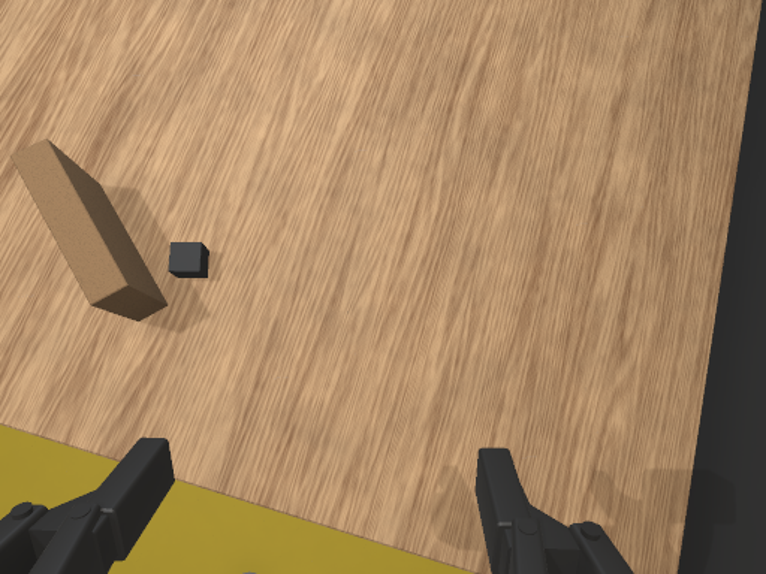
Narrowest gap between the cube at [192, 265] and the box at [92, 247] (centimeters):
1.8 cm
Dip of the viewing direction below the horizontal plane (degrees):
77°
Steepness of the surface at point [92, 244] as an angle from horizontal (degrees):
1°
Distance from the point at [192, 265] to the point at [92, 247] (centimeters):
7.9 cm
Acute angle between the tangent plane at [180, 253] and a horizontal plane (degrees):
0°
